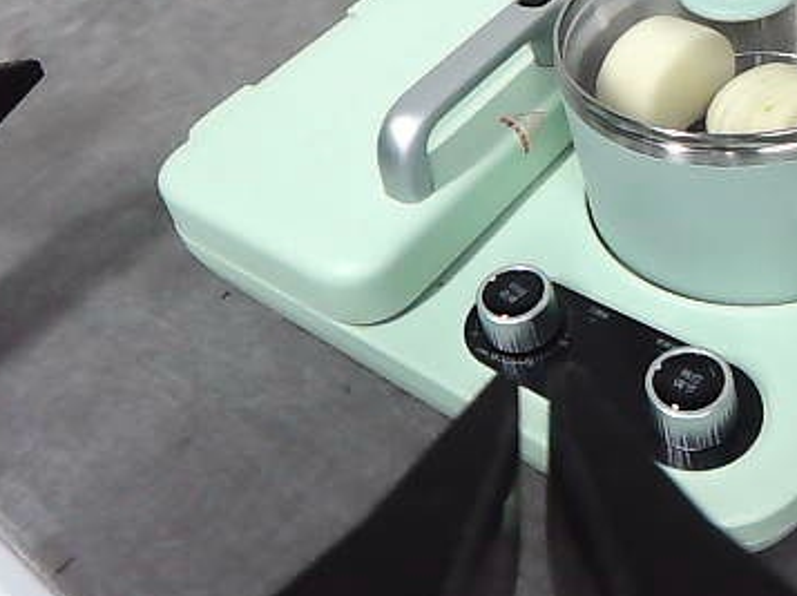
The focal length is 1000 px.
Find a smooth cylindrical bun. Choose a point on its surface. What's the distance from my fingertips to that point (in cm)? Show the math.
Where the fingertips would meet: at (537, 403), depth ~ 12.3 cm
Smooth cylindrical bun: at (668, 65), depth ~ 43.3 cm
Forward = object depth - fingertip depth = 43.3 - 12.3 = 31.0 cm
Right of the fingertips ~ 5.9 cm
Down from the fingertips ~ -7.1 cm
Straight-line distance = sqrt(forward**2 + right**2 + down**2) = sqrt(31.0**2 + 5.9**2 + (-7.1)**2) = 32.3 cm
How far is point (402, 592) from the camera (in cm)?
7.5
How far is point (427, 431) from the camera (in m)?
0.467
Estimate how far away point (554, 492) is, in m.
0.108
